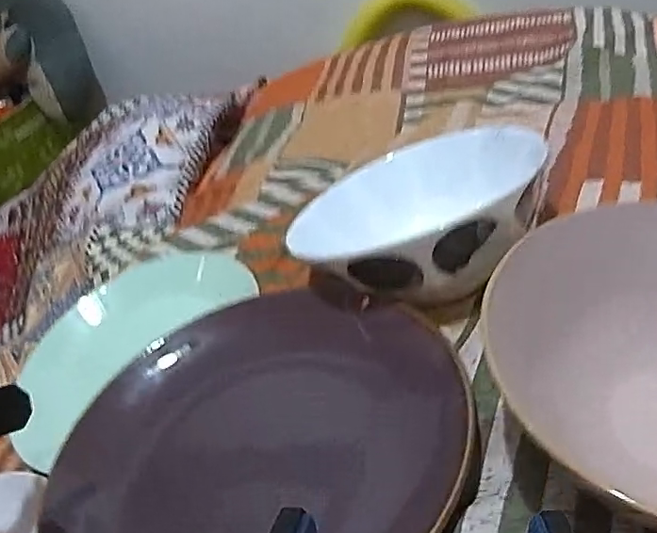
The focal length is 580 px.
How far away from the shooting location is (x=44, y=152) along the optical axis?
146.4 centimetres

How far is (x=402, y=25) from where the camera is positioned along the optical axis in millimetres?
1373

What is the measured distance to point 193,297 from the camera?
0.393m

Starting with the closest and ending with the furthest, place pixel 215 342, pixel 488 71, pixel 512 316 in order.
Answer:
pixel 512 316 < pixel 215 342 < pixel 488 71

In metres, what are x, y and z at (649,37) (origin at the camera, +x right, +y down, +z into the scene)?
(0.347, -0.283, 0.561)

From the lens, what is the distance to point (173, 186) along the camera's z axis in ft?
2.350

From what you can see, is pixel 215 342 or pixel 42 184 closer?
pixel 215 342

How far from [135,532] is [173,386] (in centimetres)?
8.3

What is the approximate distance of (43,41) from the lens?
4.628 feet

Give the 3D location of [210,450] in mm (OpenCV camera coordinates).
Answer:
(-54, 80, 247)

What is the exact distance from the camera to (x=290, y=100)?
2.418 ft

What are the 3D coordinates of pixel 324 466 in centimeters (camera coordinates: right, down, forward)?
(-0.2, 7.7, 21.6)

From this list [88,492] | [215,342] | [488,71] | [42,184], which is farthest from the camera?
[42,184]

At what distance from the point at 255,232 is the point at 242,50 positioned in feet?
4.020

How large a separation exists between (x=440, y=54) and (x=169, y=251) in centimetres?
41.2

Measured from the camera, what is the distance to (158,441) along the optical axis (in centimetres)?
26.2

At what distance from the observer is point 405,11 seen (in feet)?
4.417

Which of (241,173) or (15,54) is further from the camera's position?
(15,54)

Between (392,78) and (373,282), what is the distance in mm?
474

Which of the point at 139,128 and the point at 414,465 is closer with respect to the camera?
the point at 414,465

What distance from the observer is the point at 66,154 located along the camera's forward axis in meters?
0.929

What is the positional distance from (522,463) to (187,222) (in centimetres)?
49.5

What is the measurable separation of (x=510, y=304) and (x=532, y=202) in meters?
0.091
